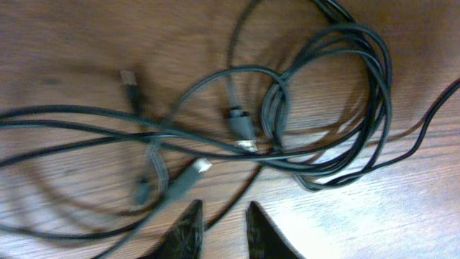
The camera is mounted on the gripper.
Which of the gripper's sides, left or right, faces the silver connector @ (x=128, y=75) from the wrist camera's view?
A: left B: right
Answer: A
Which direction should a lid resting on the plug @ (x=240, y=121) be shifted in the image to cover the silver connector instead, right or left?
A: right B: left
Answer: B
If the photo is revealed on screen with a downward wipe, which of the silver connector or the plug shows up first?
A: the plug B: the silver connector
Answer: B
To crop the plug out of the photo while keeping the silver connector, which edge should you trim from: top or bottom?
A: bottom B: top
Answer: A
